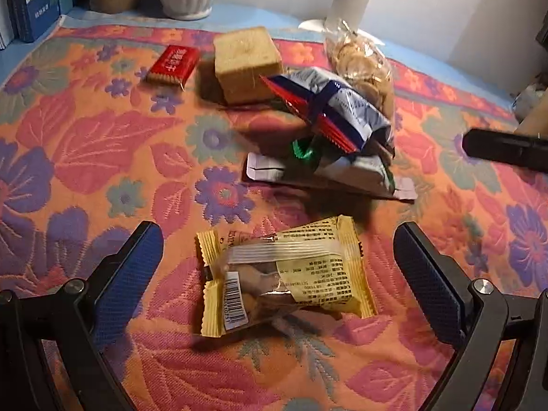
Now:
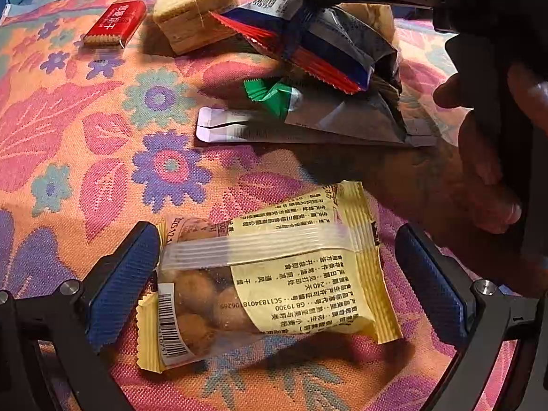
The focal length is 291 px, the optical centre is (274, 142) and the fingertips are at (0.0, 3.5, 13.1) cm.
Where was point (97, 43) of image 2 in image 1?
[160, 80]
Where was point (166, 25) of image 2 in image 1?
[225, 81]
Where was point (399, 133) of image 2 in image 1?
[389, 187]
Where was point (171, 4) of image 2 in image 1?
[231, 64]
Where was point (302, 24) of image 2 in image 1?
[325, 98]
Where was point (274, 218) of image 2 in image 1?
[302, 234]
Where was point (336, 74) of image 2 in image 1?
[341, 138]
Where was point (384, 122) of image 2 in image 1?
[379, 177]
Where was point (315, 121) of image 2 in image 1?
[330, 172]
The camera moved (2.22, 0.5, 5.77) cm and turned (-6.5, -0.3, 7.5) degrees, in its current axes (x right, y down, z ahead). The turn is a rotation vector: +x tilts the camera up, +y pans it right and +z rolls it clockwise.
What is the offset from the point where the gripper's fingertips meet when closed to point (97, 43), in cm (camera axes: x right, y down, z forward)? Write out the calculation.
In image 1: (160, 80)
Lens distortion: too large to triangulate
Depth by eye ≈ 17.6 cm
Right of the camera ≈ -13.0 cm
Down from the camera ≈ -7.3 cm
From the fingertips = (right, down, depth) - fingertips = (-13.0, -7.3, 17.6) - (0.0, 3.5, 13.1) = (-13.0, -10.8, 4.5) cm
Between the fingers? no
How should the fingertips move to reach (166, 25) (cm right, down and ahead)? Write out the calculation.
In image 1: (225, 81)
Lens distortion: too large to triangulate
Depth by eye ≈ 16.5 cm
Right of the camera ≈ -6.8 cm
Down from the camera ≈ -7.4 cm
From the fingertips = (right, down, depth) - fingertips = (-6.8, -7.4, 16.5) - (0.0, 3.5, 13.1) = (-6.8, -10.9, 3.4) cm
Between the fingers? no
